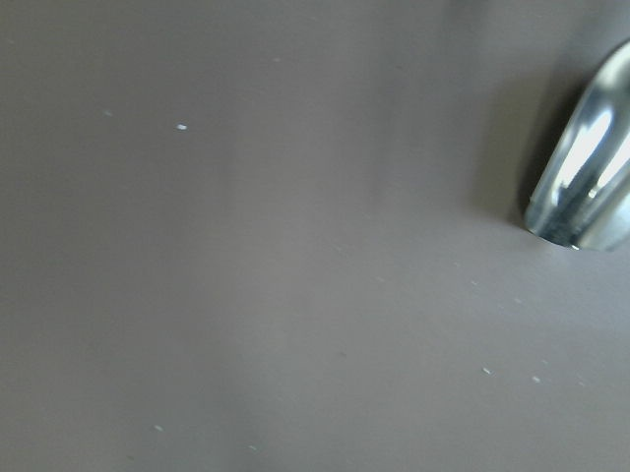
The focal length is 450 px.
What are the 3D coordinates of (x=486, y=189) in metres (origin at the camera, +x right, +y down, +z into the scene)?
(0.115, -0.030, 0.306)

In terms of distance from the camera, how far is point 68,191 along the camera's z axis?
276 millimetres

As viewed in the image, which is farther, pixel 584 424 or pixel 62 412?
pixel 584 424

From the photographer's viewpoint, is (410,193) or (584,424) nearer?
(410,193)

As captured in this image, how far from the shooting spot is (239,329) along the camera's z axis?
300 mm

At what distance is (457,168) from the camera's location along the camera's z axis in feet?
0.99

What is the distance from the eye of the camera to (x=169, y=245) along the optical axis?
28.7 centimetres

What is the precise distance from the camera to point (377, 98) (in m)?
0.29

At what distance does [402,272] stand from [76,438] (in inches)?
9.49

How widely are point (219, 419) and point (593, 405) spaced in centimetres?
27.5

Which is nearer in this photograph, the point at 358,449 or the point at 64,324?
the point at 64,324

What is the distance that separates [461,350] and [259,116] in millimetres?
211

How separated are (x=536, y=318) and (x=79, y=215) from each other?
0.31 m

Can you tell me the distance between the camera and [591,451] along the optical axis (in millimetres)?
346

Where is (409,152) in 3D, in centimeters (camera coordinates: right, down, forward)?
(6.0, -5.3, 29.6)

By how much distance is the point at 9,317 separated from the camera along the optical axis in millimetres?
282

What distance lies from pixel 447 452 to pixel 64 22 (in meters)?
0.38

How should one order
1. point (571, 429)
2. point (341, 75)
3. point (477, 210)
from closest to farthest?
point (341, 75)
point (477, 210)
point (571, 429)

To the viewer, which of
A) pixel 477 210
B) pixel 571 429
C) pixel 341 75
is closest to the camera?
pixel 341 75

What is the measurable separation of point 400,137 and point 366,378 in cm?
16.5

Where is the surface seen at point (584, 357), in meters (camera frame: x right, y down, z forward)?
(0.197, 0.090, 0.333)

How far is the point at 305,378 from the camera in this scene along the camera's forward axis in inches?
12.22

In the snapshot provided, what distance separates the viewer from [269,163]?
28.7 centimetres
